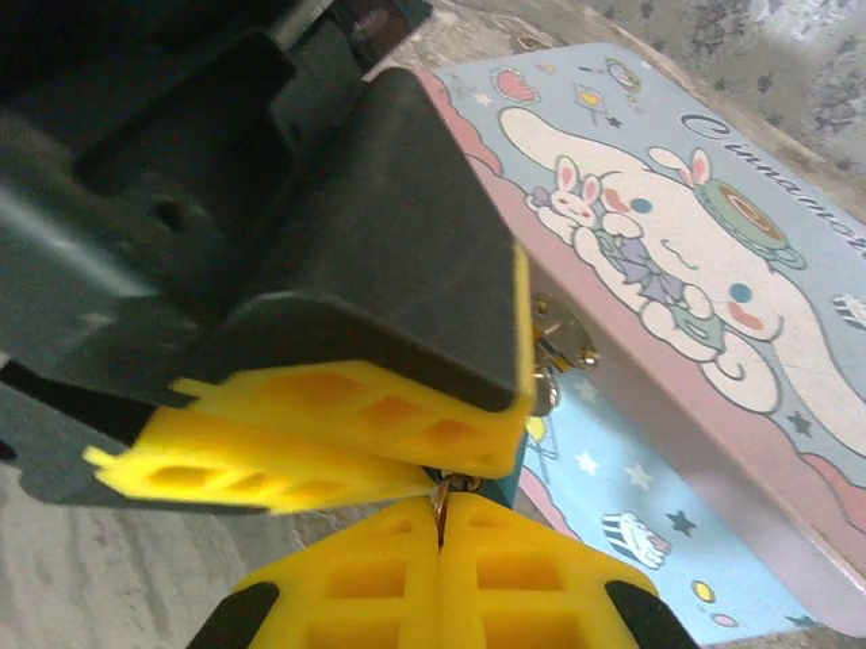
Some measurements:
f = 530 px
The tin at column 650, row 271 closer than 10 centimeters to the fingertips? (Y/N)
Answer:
Y
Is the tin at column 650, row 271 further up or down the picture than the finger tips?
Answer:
up
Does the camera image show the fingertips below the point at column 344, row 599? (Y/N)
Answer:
N
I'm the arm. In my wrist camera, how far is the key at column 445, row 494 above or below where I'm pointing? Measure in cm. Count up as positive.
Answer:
0.7
